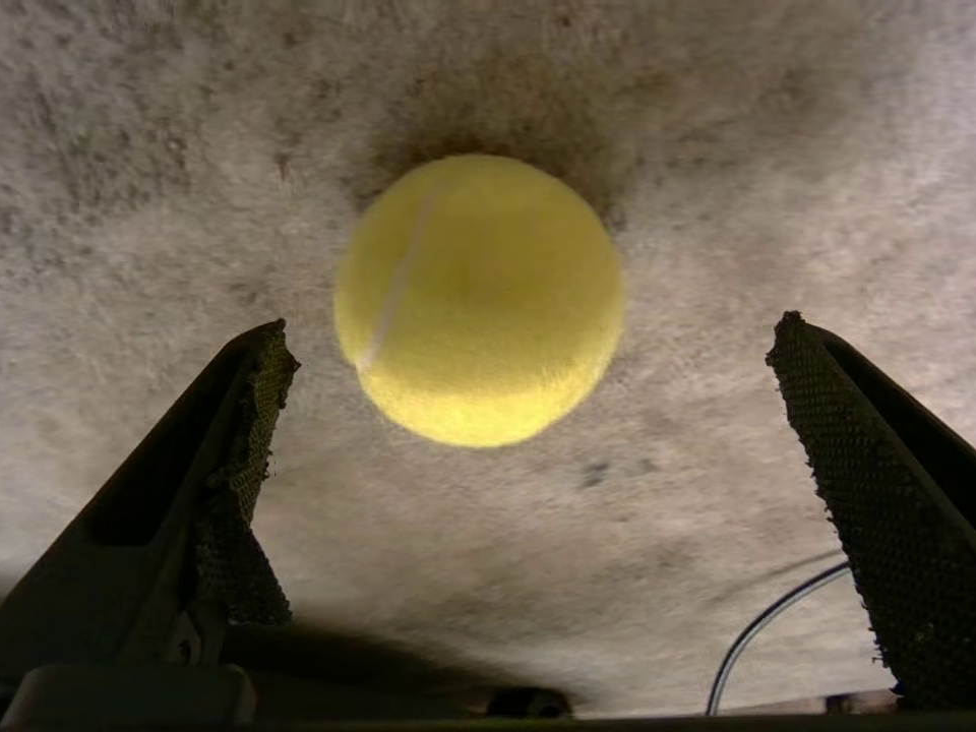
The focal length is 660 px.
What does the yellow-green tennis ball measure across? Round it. Looks like 6 centimetres.
